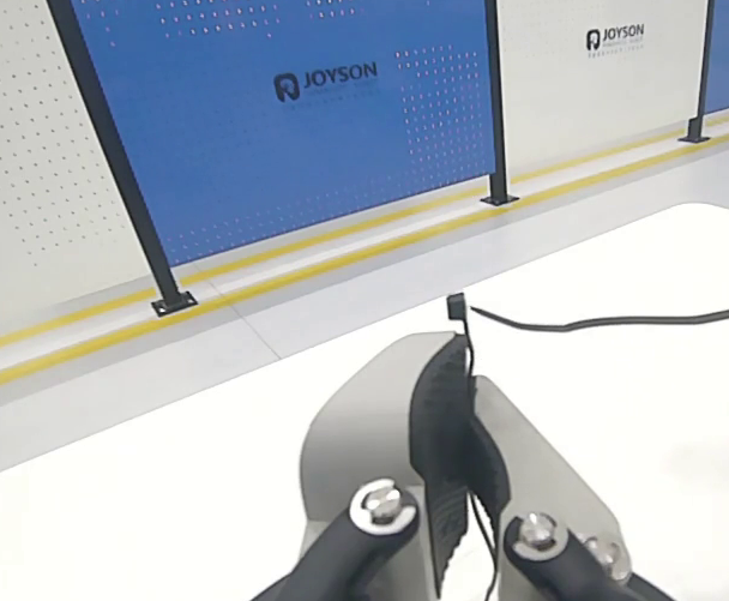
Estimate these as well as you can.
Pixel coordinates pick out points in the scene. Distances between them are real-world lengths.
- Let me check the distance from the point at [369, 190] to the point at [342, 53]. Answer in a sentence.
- I get 0.5 m.
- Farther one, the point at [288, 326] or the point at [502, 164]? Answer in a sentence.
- The point at [502, 164] is deeper.
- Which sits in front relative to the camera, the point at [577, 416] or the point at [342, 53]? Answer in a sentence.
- Pretty sure it's the point at [577, 416].
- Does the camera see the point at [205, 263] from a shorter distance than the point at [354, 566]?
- no
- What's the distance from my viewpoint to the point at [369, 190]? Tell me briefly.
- Estimated at 2.3 m.
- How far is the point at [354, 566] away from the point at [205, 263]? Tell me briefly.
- Close to 2.3 m.
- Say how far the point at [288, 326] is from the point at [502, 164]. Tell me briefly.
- Approximately 1.3 m.
